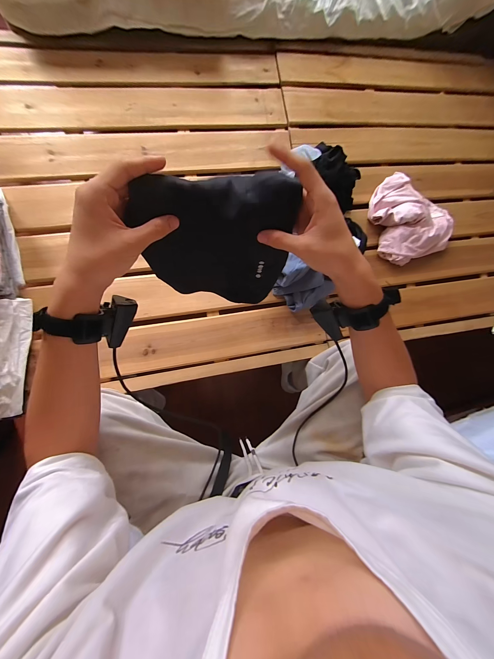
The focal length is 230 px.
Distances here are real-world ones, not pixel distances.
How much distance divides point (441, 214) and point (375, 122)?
380 mm

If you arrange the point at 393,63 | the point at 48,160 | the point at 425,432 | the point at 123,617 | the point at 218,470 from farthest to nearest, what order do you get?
1. the point at 393,63
2. the point at 48,160
3. the point at 218,470
4. the point at 425,432
5. the point at 123,617

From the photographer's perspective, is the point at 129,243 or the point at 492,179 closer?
the point at 129,243

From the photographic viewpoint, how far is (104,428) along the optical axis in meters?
0.370

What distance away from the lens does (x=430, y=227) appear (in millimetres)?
701

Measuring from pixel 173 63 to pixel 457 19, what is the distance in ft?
3.376

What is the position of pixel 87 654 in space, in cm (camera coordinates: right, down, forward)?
(-10.0, 20.4, 14.3)

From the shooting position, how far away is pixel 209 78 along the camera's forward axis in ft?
2.243

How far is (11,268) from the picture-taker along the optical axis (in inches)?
20.96

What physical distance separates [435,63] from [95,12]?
1184 mm

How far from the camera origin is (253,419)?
996 mm

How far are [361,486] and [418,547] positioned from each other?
78mm

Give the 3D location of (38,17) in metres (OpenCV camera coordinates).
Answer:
(-0.529, -0.793, 0.580)

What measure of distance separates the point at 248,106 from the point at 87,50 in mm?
457

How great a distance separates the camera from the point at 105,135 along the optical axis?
614 millimetres

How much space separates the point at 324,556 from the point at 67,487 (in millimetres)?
267

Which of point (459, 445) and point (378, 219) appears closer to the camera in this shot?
point (459, 445)

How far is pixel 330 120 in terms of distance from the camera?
716 millimetres

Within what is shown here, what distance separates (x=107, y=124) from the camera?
0.622 meters

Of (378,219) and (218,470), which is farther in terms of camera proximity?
(378,219)

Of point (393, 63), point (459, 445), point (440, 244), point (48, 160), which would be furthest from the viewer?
point (393, 63)

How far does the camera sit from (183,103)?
653mm

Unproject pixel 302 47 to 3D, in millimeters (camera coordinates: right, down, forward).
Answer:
(179, -906, 732)
